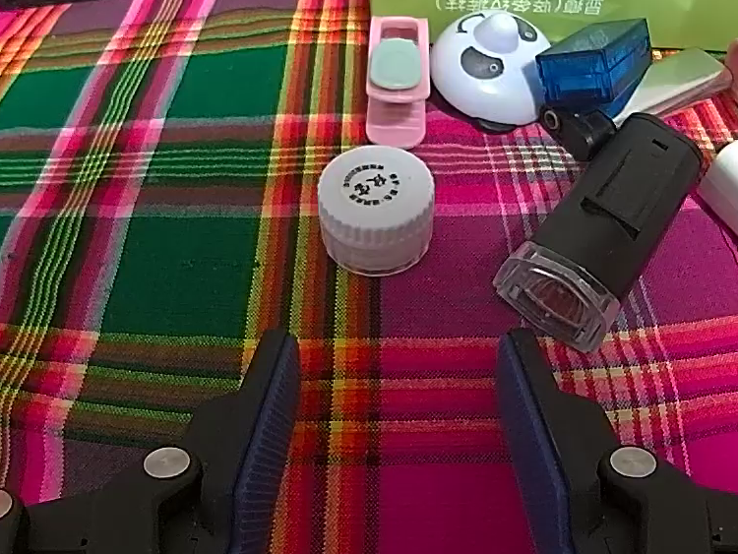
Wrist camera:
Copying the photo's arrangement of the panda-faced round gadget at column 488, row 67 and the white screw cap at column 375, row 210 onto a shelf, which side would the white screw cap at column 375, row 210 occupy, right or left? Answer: left
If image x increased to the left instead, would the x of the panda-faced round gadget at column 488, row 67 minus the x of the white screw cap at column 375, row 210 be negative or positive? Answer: negative
